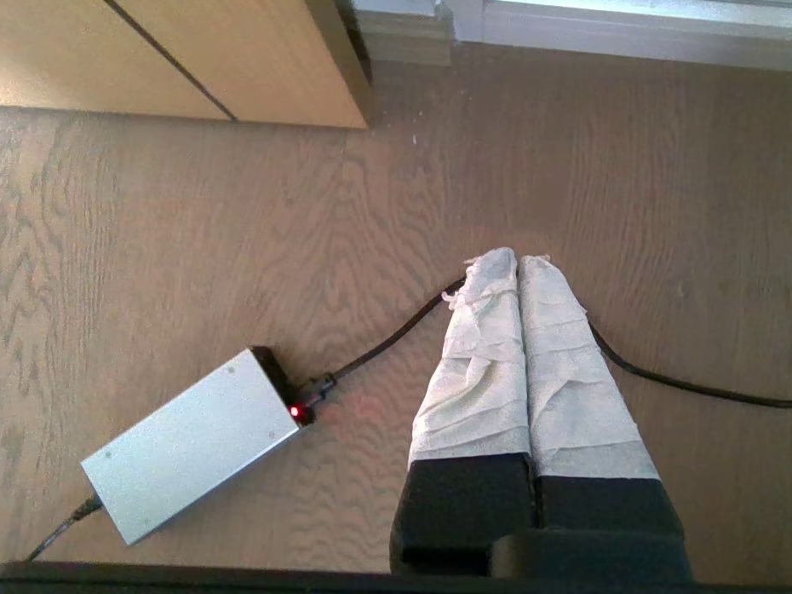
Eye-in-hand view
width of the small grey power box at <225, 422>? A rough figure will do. Maybe 100mm.
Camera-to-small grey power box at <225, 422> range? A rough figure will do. That's 562mm.
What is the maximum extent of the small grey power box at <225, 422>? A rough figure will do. About 220mm.
